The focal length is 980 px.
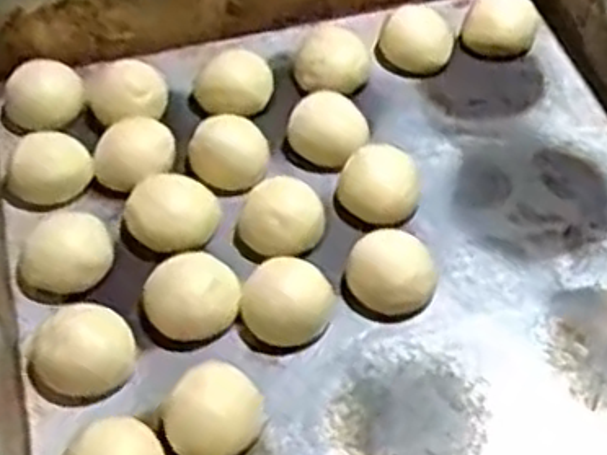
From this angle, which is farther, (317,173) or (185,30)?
(185,30)

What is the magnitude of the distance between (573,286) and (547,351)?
4.8 cm

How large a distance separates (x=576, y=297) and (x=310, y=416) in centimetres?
16.6

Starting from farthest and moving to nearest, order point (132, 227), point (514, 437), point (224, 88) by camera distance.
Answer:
point (224, 88)
point (132, 227)
point (514, 437)

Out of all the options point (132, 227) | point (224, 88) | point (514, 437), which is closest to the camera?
point (514, 437)

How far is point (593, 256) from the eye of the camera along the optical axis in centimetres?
56.4

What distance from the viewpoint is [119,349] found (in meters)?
0.536

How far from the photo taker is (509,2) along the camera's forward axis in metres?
0.670

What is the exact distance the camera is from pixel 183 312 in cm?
52.4

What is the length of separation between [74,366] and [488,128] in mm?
303

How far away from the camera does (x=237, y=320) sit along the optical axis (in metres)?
0.540

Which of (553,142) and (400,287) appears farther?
(553,142)

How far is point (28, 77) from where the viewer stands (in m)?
0.644

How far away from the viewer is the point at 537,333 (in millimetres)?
532

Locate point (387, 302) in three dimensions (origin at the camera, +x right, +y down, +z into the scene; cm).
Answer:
(4.6, 4.1, 52.7)

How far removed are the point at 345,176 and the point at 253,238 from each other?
2.68 inches

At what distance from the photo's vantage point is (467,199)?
597mm

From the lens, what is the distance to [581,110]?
638 mm

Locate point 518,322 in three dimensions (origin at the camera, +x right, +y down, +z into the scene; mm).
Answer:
(119, 52, 537)

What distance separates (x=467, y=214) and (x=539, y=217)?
43 mm

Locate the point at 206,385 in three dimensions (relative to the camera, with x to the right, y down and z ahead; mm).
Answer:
(-47, 78, 483)

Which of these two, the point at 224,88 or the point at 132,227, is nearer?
the point at 132,227

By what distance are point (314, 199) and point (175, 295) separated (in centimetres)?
10.3
